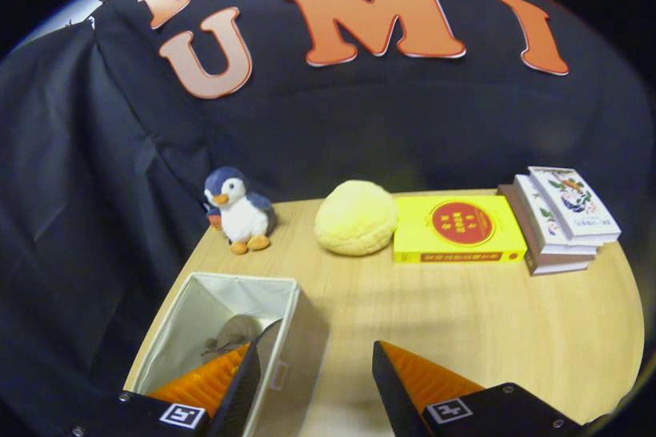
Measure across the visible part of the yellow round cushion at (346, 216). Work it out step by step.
Physical size ≈ 16.3 cm
Endpoints: (315, 215), (397, 220)
Size in pixels = √((397 - 315)² + (220 - 215)²) = 82 px
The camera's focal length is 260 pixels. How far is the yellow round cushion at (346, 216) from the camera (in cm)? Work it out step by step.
Depth = focal length × physical size / size in pixels = 260 × 16.3 / 82 = 51.7 cm
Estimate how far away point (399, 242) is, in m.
0.49
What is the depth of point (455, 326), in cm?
37.0
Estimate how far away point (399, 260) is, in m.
0.50
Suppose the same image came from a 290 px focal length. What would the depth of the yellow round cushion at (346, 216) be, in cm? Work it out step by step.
Depth = focal length × physical size / size in pixels = 290 × 16.3 / 82 = 57.6 cm
